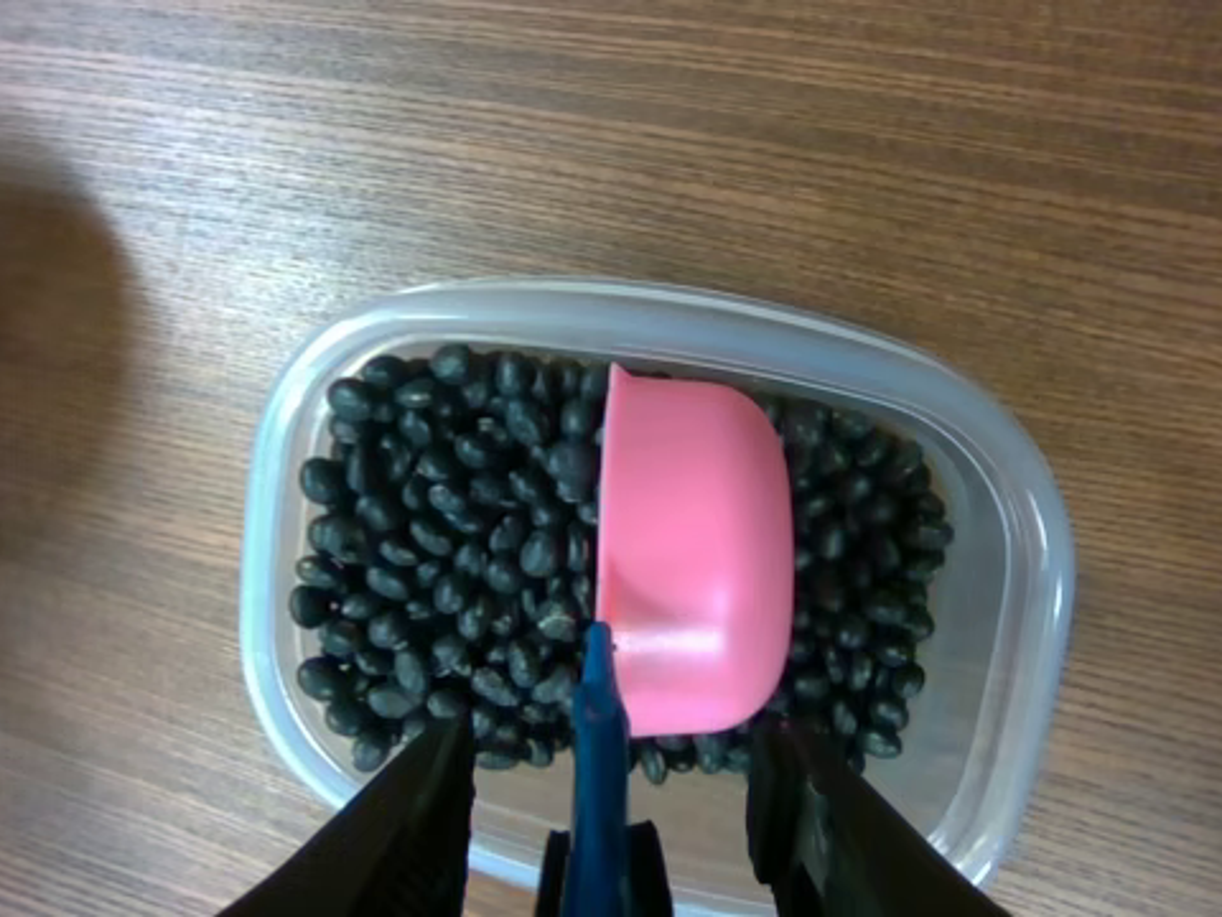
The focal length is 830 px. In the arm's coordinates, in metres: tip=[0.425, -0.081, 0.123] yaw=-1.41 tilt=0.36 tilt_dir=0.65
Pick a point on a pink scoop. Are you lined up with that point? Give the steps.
Pink scoop: pixel (696, 538)
Where the gripper would land: (674, 628)
Gap right in the image: about 0.004 m
Gap up in the image: about 0.016 m
Image right, in the arm's axes = (cos(yaw), sin(yaw)) = (cos(-1.41), sin(-1.41)) = (0.160, -0.987)
Image up, in the arm's axes = (-sin(yaw), cos(yaw)) = (0.987, 0.160)
Move = gap right * image right + gap up * image up = 0.004 * (0.160, -0.987) + 0.016 * (0.987, 0.160) = (0.016, -0.001) m
Goal = tip + move = (0.425, -0.081) + (0.016, -0.001) = (0.441, -0.082) m
Distance to move = sqrt(0.016^2 + (-0.001)^2) = 0.016 m
Lined up (within 0.02 m)? 0.016 < 0.02, so yes
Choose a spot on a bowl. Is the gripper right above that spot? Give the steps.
Bowl: pixel (752, 345)
Where the gripper would land: (674, 628)
Gap right in the image: about 0.012 m
Gap up in the image: about 0.049 m
Image right, in the arm's axes = (cos(yaw), sin(yaw)) = (cos(-1.41), sin(-1.41)) = (0.160, -0.987)
Image up, in the arm's axes = (-sin(yaw), cos(yaw)) = (0.987, 0.160)
Move = gap right * image right + gap up * image up = 0.012 * (0.160, -0.987) + 0.049 * (0.987, 0.160) = (0.050, -0.004) m
Goal = tip + move = (0.425, -0.081) + (0.050, -0.004) = (0.475, -0.085) m
Distance to move = sqrt(0.050^2 + (-0.004)^2) = 0.050 m
Lined up (within 0.02 m)? 0.050 >= 0.02, so no
